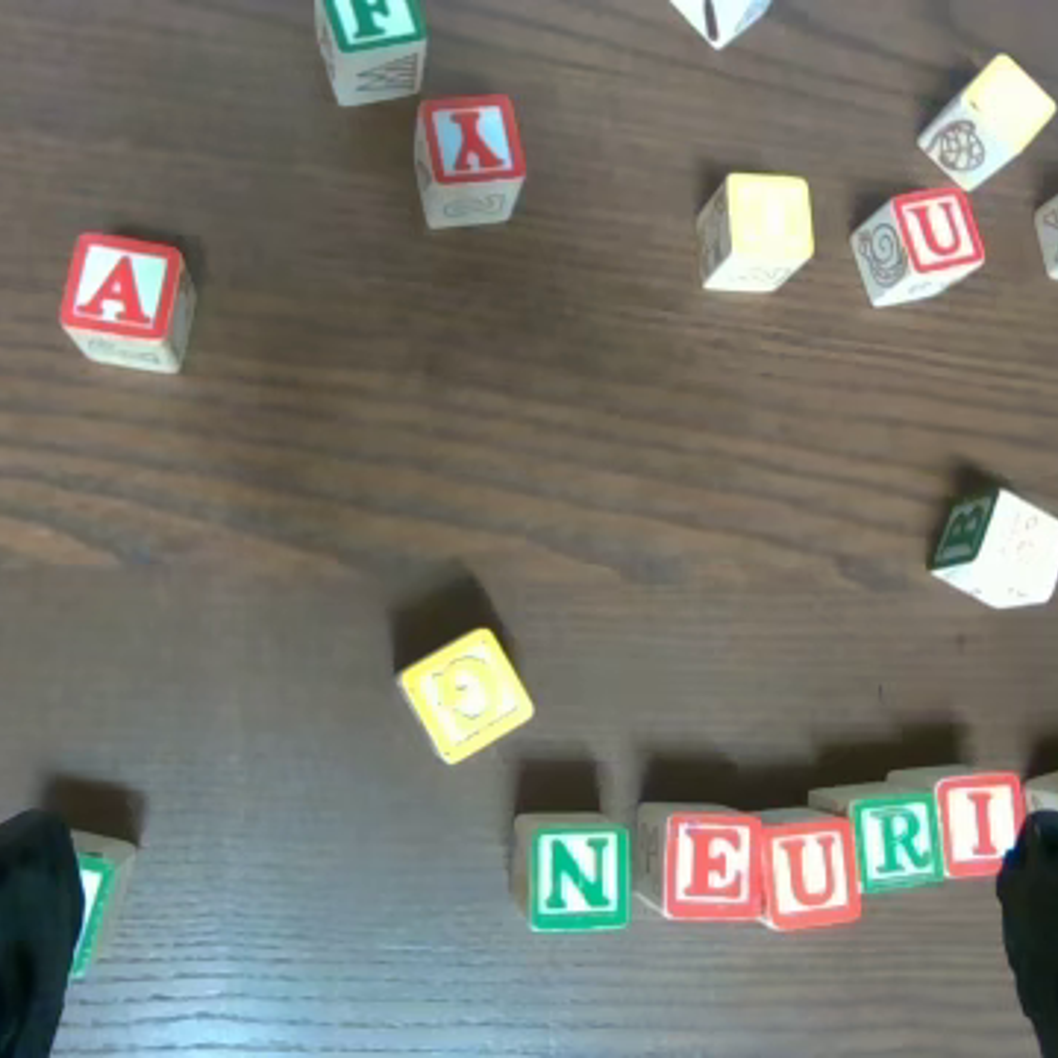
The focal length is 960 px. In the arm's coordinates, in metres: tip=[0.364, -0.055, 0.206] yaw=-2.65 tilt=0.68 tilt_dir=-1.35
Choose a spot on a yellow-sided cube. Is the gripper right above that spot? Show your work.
Yellow-sided cube: pixel (462, 689)
Where the gripper would land: (384, 765)
Error right in the picture ≈ 0.019 m
Error up in the picture ≈ 0.023 m
Picture right, in the arm's axes = (cos(yaw), sin(yaw)) = (cos(-2.65), sin(-2.65)) = (-0.882, -0.472)
Picture up, in the arm's axes = (-sin(yaw), cos(yaw)) = (0.472, -0.882)
Move = error right × picture right + error up × picture up = 0.019 × (-0.882, -0.472) + 0.023 × (0.472, -0.882) = (-0.006, -0.029) m
Goal = tip + move = (0.364, -0.055) + (-0.006, -0.029) = (0.358, -0.084) m
Length of the move = √((-0.006)² + (-0.029)²) = 0.030 m
Lined up (within 0.02 m)? 0.030 ≥ 0.02, so no
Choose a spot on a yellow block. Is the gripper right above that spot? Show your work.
Yellow block: pixel (1006, 98)
Where the gripper would land: (384, 765)
Error right in the picture ≈ 0.213 m
Error up in the picture ≈ 0.239 m
Picture right, in the arm's axes = (cos(yaw), sin(yaw)) = (cos(-2.65), sin(-2.65)) = (-0.882, -0.472)
Picture up, in the arm's axes = (-sin(yaw), cos(yaw)) = (0.472, -0.882)
Move = error right × picture right + error up × picture up = 0.213 × (-0.882, -0.472) + 0.239 × (0.472, -0.882) = (-0.075, -0.311) m
Goal = tip + move = (0.364, -0.055) + (-0.075, -0.311) = (0.289, -0.366) m
Length of the move = √((-0.075)² + (-0.311)²) = 0.320 m
Lined up (within 0.02 m)? 0.320 ≥ 0.02, so no
